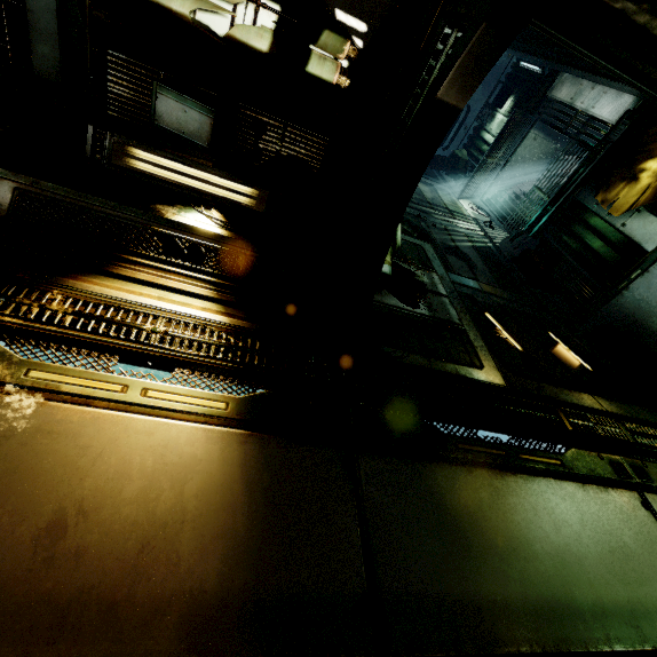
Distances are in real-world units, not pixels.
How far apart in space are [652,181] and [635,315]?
9.94 ft

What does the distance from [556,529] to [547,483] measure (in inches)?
18.9

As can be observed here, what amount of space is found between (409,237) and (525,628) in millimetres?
5905

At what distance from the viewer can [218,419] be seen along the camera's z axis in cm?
282

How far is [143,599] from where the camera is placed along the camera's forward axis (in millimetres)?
1908

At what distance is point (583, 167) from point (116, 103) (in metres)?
11.0

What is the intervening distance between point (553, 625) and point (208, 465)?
109 inches

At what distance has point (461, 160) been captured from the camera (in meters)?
15.0

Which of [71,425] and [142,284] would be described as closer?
[71,425]

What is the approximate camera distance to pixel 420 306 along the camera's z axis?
5.34m

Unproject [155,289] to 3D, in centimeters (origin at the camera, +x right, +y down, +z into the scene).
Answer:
(-171, -39, 353)

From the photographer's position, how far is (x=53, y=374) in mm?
2505

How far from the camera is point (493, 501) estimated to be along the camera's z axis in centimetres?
333

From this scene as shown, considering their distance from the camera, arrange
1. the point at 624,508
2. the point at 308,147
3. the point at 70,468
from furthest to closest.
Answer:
the point at 308,147 > the point at 624,508 > the point at 70,468

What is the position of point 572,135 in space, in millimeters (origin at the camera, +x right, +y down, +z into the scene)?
(7054, -5592, 10970)

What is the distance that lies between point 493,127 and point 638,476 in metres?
14.0

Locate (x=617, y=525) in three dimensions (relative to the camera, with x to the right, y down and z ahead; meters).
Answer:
(2.86, 1.97, 3.74)

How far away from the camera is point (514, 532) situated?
318cm

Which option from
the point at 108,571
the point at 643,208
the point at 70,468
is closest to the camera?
the point at 108,571

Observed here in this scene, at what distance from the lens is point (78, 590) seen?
6.00ft

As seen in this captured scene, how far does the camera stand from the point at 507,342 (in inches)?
243

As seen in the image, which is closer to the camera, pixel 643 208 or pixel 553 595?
pixel 553 595

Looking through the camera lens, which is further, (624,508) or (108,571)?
(624,508)
